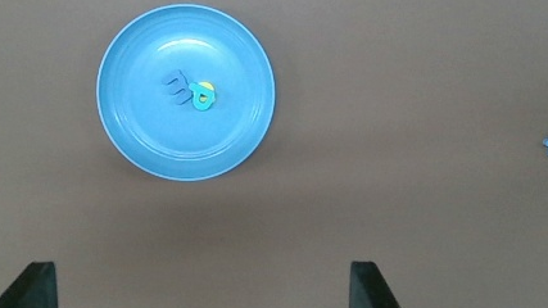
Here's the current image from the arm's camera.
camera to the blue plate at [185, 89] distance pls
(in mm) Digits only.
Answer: 567
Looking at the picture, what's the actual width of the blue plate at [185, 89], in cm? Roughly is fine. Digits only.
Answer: 20
